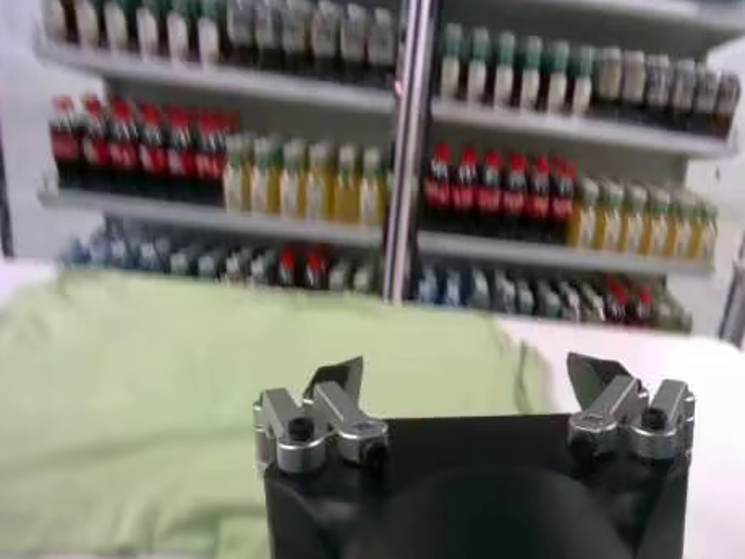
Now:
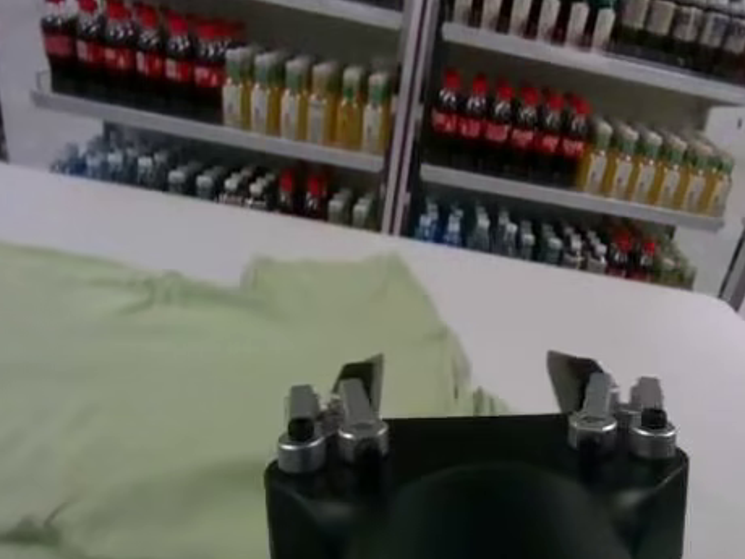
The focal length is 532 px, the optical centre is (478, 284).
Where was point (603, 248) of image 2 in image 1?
[599, 300]
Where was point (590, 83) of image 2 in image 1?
[573, 147]
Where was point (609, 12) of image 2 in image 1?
[586, 80]
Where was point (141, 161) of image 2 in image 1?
[143, 247]
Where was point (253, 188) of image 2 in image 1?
[254, 266]
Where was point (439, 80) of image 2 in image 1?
[430, 154]
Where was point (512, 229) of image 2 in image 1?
[510, 289]
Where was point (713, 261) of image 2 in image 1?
[708, 307]
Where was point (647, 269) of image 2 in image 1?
[644, 319]
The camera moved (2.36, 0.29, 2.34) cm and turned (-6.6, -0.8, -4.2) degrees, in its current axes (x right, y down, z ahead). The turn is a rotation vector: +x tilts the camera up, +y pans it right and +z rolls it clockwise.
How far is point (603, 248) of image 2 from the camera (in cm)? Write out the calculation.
Same point in image 1: (599, 300)
Lens distortion: small
Corrected for the turn = (599, 300) rotated by (6.6, 0.8, 4.2) degrees = (608, 248)
Shift in x = 608 - 603 = 5 px, too small to triangulate
Depth by eye: about 153.4 cm
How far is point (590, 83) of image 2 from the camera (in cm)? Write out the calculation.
Same point in image 1: (573, 147)
Lens distortion: small
Corrected for the turn = (573, 147) rotated by (6.6, 0.8, 4.2) degrees = (597, 87)
Shift in x = 597 - 590 = 7 px, too small to triangulate
Depth by eye: about 164.7 cm
